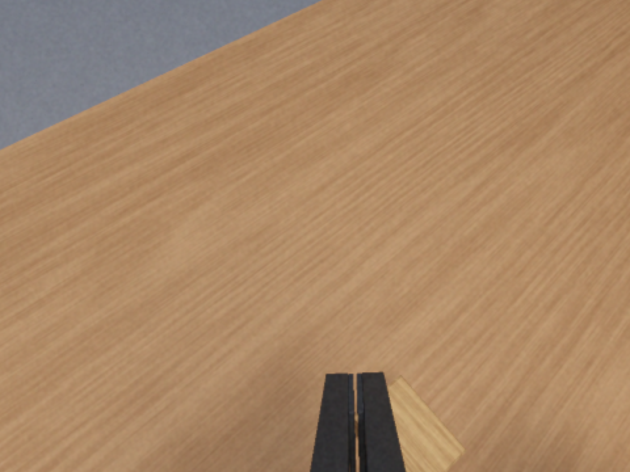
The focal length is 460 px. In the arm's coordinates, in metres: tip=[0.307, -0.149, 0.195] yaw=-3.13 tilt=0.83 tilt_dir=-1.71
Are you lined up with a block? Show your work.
Block: pixel (420, 438)
Where the gripper would land if lowered straight down: (324, 447)
Gap right in the image ≈ 0.039 m
Gap up in the image ≈ 0.001 m
Image right, in the arm's axes = (cos(yaw), sin(yaw)) = (cos(-3.13), sin(-3.13)) = (-1.000, -0.012)
Image up, in the arm's axes = (-sin(yaw), cos(yaw)) = (0.012, -1.000)
Move = gap right · image right + gap up · image up = 0.039 · (-1.000, -0.012) + 0.001 · (0.012, -1.000) = (-0.039, -0.001) m
New position = tip + move = (0.307, -0.149) + (-0.039, -0.001) = (0.268, -0.150) m
Length of the move = √((-0.039)² + (-0.001)²) = 0.039 m
Lined up (within 0.02 m)? 0.039 ≥ 0.02, so no
